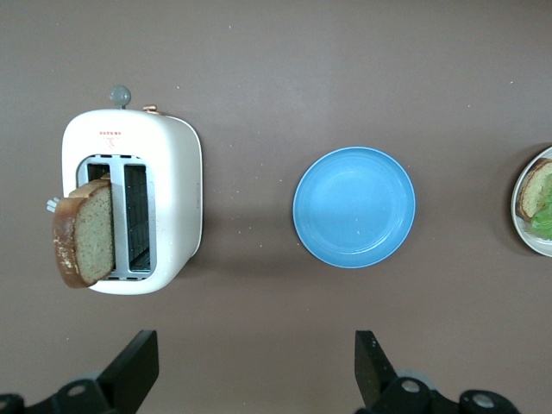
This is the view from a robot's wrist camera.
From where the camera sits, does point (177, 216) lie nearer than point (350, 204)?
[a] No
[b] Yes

[b] Yes

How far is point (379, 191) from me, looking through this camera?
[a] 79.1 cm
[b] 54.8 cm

[b] 54.8 cm

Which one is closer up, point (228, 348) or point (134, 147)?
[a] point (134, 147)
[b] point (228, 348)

[a] point (134, 147)

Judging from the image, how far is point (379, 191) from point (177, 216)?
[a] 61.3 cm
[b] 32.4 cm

[b] 32.4 cm

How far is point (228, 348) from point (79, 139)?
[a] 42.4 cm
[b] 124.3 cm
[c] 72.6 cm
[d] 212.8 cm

[a] 42.4 cm

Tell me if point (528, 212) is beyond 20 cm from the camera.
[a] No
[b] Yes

[b] Yes

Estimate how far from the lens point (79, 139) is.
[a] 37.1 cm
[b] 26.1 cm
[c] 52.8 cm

[a] 37.1 cm

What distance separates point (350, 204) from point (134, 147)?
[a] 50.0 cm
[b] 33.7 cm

[b] 33.7 cm

